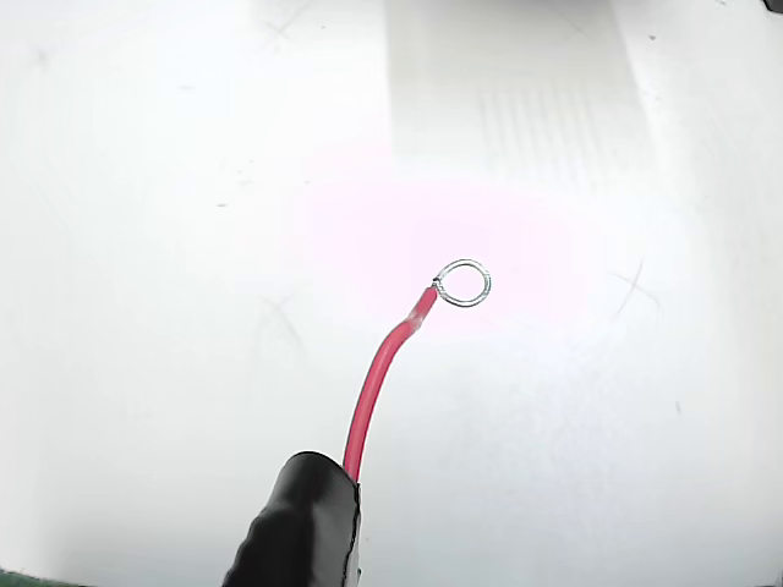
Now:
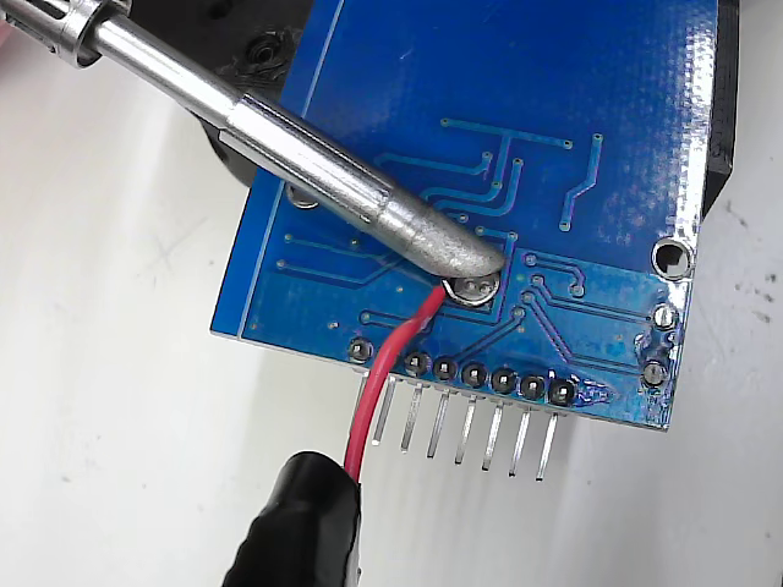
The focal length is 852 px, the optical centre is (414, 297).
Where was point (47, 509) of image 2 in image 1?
[204, 232]
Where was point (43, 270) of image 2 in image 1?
[165, 69]
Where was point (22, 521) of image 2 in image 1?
[176, 254]
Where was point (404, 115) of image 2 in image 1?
out of view
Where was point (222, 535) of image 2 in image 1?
[389, 193]
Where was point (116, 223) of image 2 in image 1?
[230, 25]
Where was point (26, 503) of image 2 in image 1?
[179, 236]
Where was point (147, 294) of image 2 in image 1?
[273, 57]
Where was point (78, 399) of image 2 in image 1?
[224, 139]
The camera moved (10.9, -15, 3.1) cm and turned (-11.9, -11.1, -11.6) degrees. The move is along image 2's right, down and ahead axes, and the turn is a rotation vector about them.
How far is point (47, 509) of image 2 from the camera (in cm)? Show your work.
In image 1: (204, 232)
Lens distortion: too large to triangulate
Depth by eye ~ 23.1 cm
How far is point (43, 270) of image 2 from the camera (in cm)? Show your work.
In image 1: (165, 69)
Lens distortion: too large to triangulate
Depth by eye ~ 25.1 cm
